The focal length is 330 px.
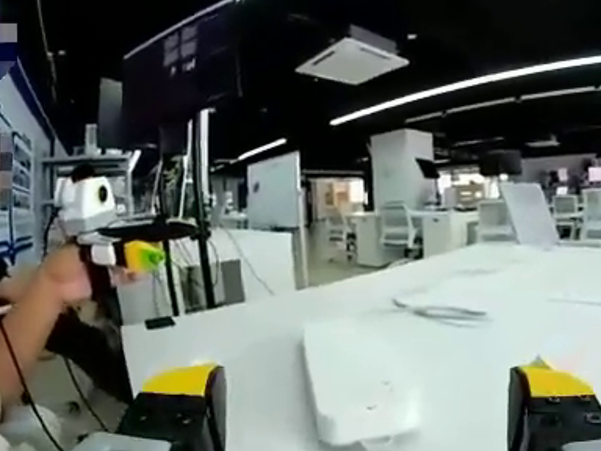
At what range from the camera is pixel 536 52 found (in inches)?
114.97

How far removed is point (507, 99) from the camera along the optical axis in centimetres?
434.7

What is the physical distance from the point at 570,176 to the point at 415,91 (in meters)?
3.272

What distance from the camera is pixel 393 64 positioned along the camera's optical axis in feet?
10.725

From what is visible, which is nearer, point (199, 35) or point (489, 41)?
point (199, 35)

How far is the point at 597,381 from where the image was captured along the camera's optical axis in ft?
0.624

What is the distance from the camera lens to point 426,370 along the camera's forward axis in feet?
1.009

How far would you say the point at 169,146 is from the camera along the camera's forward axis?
4.794 ft

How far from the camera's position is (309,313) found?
1.781 ft

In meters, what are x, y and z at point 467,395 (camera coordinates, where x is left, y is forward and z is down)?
(-0.144, 0.244, 0.158)

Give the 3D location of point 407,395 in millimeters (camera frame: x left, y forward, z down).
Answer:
(-73, 210, 126)

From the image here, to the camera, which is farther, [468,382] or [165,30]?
[165,30]

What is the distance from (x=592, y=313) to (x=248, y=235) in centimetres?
210.9

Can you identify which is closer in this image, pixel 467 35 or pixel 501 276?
pixel 501 276

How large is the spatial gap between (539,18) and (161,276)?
4.078m

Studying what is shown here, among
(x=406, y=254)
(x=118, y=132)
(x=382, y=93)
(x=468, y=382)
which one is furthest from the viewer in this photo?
(x=382, y=93)

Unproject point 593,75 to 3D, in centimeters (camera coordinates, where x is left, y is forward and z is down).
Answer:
(-419.4, 304.0, -229.1)

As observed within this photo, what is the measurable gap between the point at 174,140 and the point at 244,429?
1425mm

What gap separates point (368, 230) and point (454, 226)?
1.328 m

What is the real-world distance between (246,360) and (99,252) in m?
0.221

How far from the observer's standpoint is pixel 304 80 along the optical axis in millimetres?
4322

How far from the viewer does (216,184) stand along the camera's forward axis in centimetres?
605.8

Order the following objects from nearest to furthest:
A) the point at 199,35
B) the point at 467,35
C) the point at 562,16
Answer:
the point at 199,35
the point at 562,16
the point at 467,35
